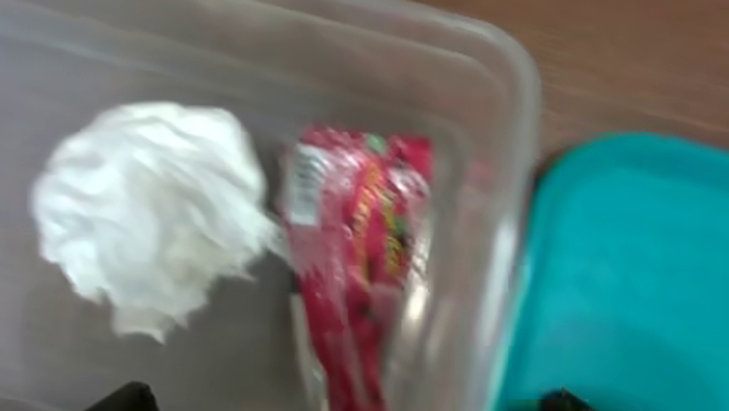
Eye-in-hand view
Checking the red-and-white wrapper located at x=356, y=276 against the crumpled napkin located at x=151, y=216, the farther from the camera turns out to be the red-and-white wrapper.
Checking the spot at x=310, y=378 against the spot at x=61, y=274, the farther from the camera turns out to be the spot at x=61, y=274.
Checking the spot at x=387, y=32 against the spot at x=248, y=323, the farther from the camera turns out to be the spot at x=248, y=323.
